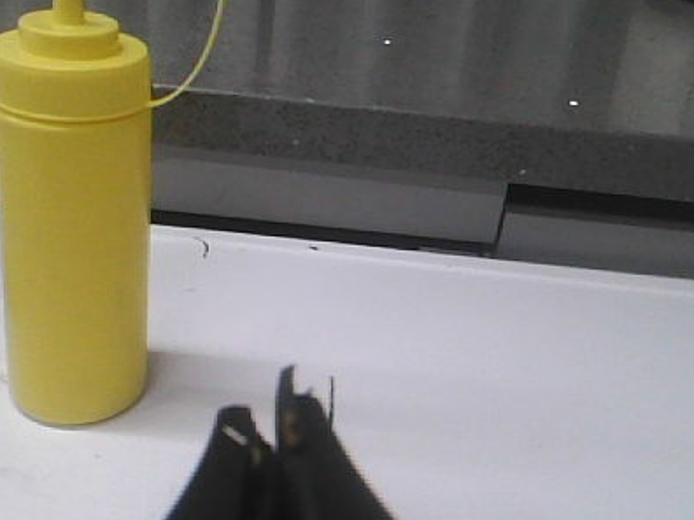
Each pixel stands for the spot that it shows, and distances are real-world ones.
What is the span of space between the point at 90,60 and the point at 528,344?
29.2cm

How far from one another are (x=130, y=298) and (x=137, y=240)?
0.028 m

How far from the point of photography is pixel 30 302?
0.350 meters

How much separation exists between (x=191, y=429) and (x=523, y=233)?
0.281 meters

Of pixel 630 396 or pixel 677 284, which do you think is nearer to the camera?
pixel 630 396

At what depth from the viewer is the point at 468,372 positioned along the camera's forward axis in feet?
1.520

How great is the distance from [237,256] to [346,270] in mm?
69

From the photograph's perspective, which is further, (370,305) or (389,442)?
(370,305)

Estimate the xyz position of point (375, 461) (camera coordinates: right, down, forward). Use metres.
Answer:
(0.012, 0.090, 0.393)

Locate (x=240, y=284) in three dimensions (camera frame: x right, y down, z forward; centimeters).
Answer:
(-6.3, 1.5, 51.1)

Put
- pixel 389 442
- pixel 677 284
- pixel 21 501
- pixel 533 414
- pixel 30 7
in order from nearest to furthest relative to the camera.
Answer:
pixel 21 501, pixel 389 442, pixel 533 414, pixel 677 284, pixel 30 7

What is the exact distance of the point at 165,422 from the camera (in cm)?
39.3

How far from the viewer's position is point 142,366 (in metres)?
0.399

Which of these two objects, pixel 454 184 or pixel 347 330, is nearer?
pixel 347 330

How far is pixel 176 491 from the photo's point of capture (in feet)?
1.174

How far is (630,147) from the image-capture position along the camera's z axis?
53.1 cm

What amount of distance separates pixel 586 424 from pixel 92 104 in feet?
0.922

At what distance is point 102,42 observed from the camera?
0.316 m

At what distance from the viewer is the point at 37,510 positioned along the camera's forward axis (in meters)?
0.336

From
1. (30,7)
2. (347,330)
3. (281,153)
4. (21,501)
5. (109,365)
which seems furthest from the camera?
(30,7)

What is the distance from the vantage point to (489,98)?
0.564 metres

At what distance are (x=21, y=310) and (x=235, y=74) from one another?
25.1 centimetres

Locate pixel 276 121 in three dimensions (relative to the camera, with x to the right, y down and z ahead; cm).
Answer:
(-4.3, -8.5, 52.4)
